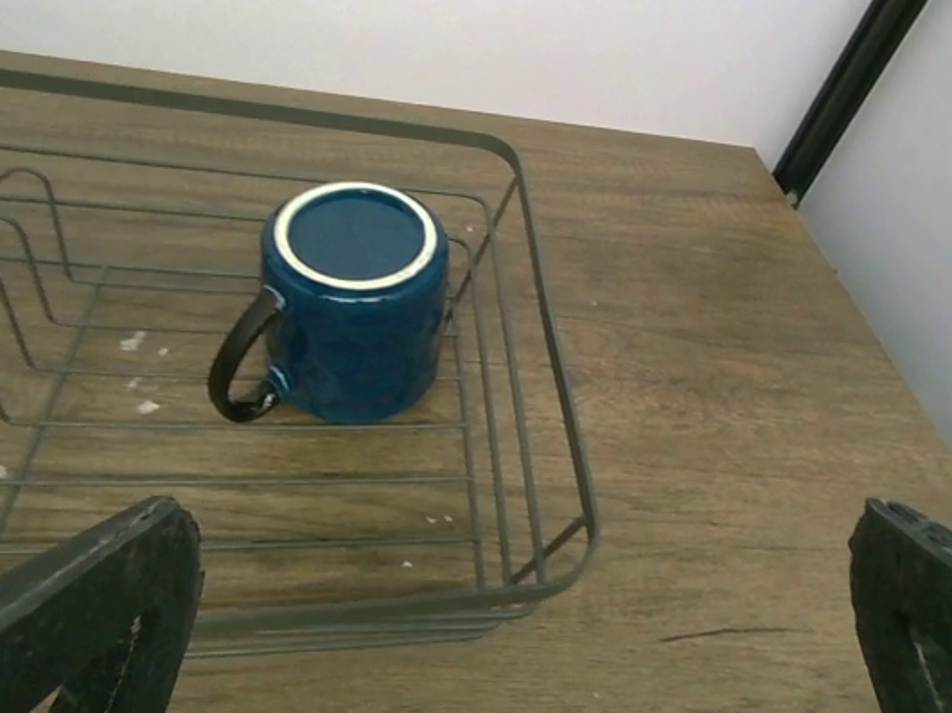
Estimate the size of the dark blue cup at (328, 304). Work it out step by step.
Real size ≈ 11.4 cm
Edges: (326, 421), (331, 183)
Size in the image = √((331 - 326)² + (421 - 183)²) = 238 px
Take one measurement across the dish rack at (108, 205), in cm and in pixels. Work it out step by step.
Real size ≈ 25.3 cm
Edges: (270, 105), (270, 651)
Size in the image = 651 - 105 = 546 px
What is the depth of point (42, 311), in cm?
37.2
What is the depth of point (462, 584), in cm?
31.9
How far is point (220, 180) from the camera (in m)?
0.483
